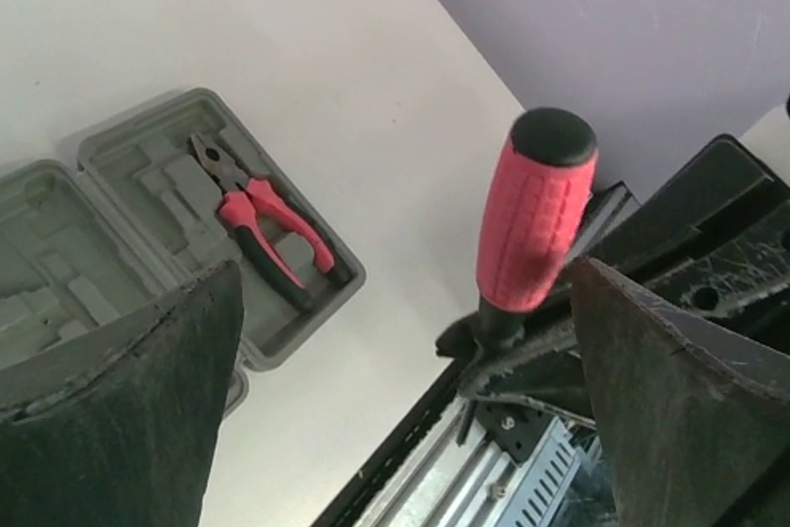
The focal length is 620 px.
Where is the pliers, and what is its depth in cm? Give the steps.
Location: (248, 198)
Opposite edges: (234, 239), (278, 197)
Size in the image = √((278 - 234)² + (239 - 197)²) = 61 px
Physical size ≈ 4.7 cm
Distance from the camera = focal length × physical size / size in the image = 620 × 4.7 / 61 = 47.8 cm
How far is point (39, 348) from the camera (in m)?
0.357
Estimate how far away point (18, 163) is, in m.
0.406
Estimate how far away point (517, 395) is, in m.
0.201
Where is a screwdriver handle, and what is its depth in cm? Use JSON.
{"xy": [540, 192], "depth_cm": 13.5}
